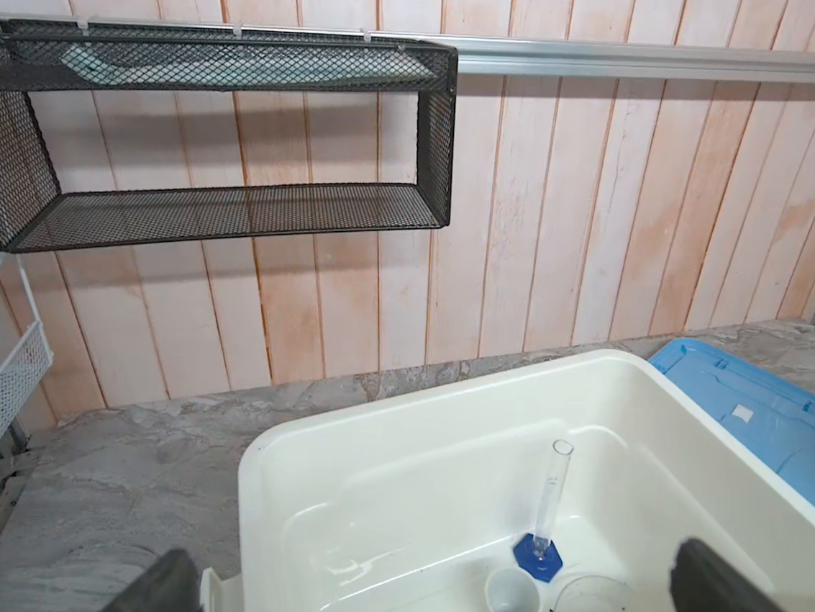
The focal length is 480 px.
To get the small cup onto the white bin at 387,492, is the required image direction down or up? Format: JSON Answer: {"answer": "up"}
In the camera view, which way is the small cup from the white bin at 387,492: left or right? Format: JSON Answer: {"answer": "right"}
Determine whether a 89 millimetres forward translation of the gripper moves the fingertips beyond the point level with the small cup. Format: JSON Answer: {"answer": false}
